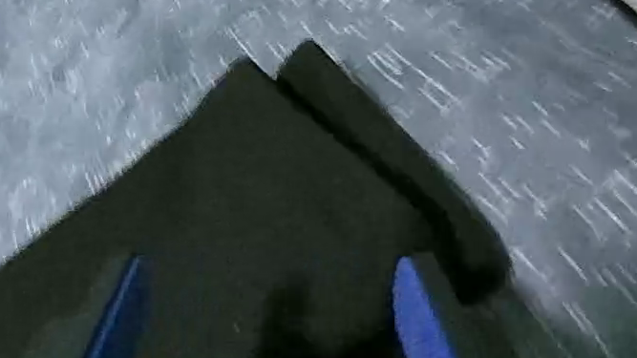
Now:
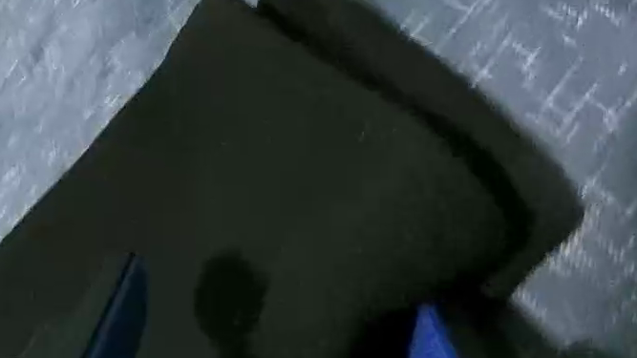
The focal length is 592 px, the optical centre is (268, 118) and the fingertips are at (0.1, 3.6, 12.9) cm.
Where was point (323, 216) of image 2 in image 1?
[312, 250]
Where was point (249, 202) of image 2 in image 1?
[252, 233]
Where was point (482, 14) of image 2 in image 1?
[454, 113]
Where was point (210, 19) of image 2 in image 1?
[236, 86]
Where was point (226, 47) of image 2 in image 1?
[247, 111]
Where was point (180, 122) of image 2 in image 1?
[198, 162]
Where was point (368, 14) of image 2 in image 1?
[364, 98]
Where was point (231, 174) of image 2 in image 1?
[239, 209]
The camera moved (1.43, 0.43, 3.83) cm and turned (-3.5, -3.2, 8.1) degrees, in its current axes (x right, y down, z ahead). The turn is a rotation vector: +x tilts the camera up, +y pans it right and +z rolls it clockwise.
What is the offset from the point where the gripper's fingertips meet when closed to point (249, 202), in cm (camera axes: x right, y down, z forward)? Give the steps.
Same point in image 1: (252, 233)
Lens distortion: small
Without the rotation = (252, 233) rotated by (3.5, 3.2, -8.1) degrees = (299, 195)
Shift in x = 299 − 249 = 50 px
Pixels from centre = 299 − 268 = 31 px
Depth = (focal length × move right − pixels from centre × move ahead) / shift = (592 × 1.43 − 31 × 3.83) / 50 = (846.56 − 118.73) / 50 = 727.83 / 50 = 14.6 cm
Right of the camera = (x − centre x) × depth / focal length = (249 − 268) × 14.6 / 592 = -0.5 cm
Down from the camera = (y − centre y) × depth / focal length = (202 − 118) × 14.6 / 592 = 2.1 cm
Offset = (right, down, depth) − fingertips = (-0.5, 2.1, 14.6) − (0.1, 3.6, 12.9) = (-0.6, -1.5, 1.7) cm
If I closed now, would that point be between the fingertips? no
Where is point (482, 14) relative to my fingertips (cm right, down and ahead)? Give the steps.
Same point in image 1: (454, 113)
Lens distortion: too large to triangulate
Estimated depth ≈ 14.2 cm
Right of the camera ≈ 5.5 cm
Down from the camera ≈ -2.6 cm
Offset = (right, down, depth) − fingertips = (5.5, -2.6, 14.2) − (0.1, 3.6, 12.9) = (5.4, -6.2, 1.3) cm
If I closed now, would that point be between the fingertips? no
